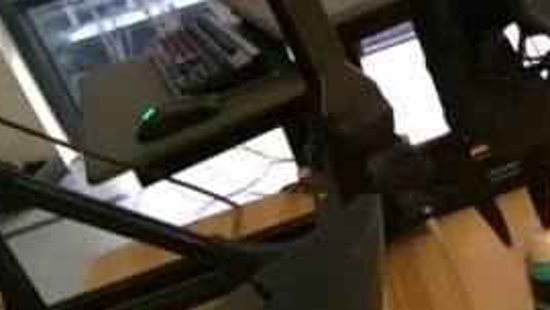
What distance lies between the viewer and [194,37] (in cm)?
139.9

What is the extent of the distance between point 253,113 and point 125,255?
0.27 meters

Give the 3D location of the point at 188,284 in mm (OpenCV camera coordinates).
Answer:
(-86, 138, 764)

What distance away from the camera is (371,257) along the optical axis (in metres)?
0.09

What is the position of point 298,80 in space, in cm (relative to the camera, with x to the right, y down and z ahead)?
(4.0, -11.8, 106.1)

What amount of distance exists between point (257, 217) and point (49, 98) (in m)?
3.22

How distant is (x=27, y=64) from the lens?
12.370 feet

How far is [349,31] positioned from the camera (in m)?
1.05

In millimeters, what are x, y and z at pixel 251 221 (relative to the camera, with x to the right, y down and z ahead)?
(-23, 80, 847)

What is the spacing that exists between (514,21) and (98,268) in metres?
0.66

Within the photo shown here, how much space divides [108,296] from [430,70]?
0.50 m

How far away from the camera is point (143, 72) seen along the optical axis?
1380mm

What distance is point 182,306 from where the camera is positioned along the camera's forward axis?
29.48 inches

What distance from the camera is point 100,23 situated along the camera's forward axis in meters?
3.79

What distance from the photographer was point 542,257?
470 millimetres

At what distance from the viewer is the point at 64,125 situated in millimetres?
3884

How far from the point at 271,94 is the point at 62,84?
9.954ft

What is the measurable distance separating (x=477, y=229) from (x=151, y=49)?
37.99 inches
